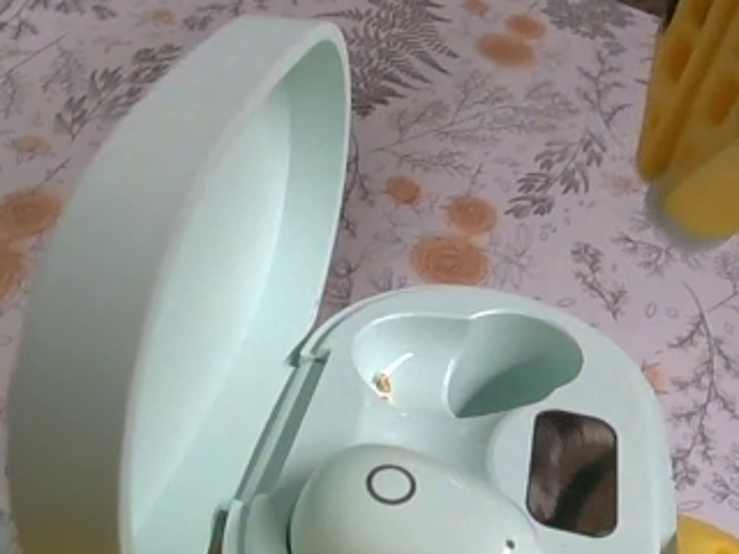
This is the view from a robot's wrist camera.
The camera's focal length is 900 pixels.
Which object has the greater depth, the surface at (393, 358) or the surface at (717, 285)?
surface at (717, 285)
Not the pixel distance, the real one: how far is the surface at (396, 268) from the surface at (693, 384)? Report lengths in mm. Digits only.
153
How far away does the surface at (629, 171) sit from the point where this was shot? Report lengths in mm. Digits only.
528
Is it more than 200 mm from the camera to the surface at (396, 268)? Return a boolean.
True
